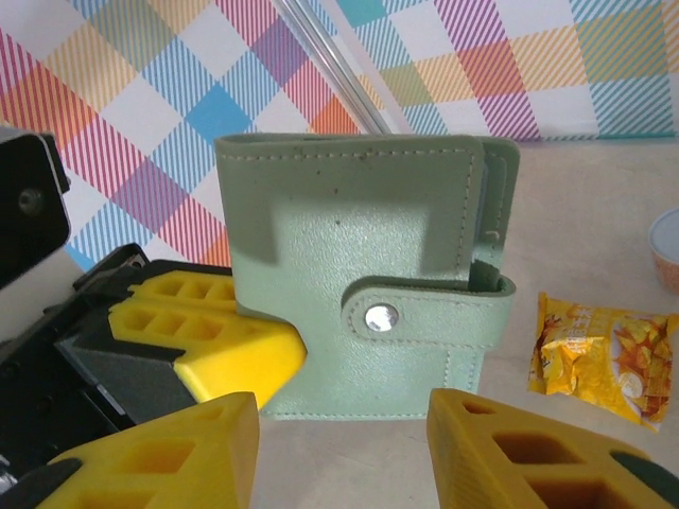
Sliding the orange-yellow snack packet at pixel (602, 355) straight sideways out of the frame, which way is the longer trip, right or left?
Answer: left
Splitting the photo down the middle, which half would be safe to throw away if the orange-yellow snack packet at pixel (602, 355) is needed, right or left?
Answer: left
